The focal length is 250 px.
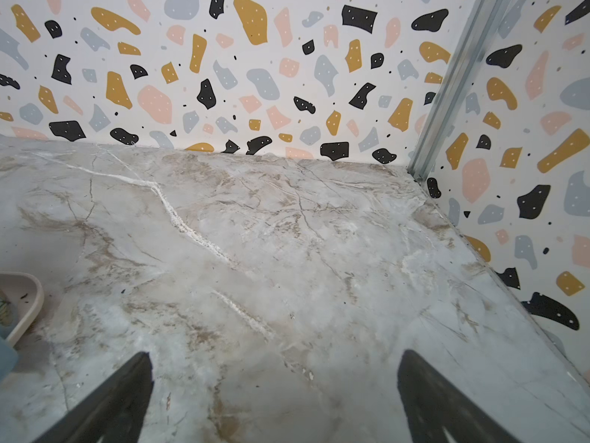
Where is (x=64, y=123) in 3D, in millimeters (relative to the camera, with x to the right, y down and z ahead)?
(-419, -166, 425)

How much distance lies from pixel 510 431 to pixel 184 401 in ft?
0.725

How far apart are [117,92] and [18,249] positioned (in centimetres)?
29.5

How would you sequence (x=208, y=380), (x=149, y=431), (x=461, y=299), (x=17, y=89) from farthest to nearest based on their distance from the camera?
1. (x=17, y=89)
2. (x=461, y=299)
3. (x=208, y=380)
4. (x=149, y=431)

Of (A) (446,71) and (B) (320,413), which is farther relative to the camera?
(A) (446,71)

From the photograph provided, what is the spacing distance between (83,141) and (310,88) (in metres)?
0.430

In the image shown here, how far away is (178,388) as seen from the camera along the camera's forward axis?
0.169 meters

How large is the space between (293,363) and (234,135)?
1.278 ft

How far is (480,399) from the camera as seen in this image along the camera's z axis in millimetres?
197

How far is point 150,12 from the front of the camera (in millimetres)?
354

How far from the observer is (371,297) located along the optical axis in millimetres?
251

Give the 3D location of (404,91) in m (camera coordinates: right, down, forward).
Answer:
(0.188, -0.210, 0.453)

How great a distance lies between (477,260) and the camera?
313 millimetres

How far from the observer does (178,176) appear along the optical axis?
365 millimetres

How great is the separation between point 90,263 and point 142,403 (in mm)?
208

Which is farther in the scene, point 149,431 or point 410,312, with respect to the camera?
point 410,312

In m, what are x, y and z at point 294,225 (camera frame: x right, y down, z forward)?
(-0.002, 0.005, 0.317)

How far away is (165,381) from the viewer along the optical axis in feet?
0.559

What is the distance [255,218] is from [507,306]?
27.7cm

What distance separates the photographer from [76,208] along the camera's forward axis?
284 mm

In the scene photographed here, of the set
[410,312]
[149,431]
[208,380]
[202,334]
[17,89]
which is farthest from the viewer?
[17,89]

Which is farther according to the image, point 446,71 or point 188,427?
point 446,71

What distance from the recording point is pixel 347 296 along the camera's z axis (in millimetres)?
247
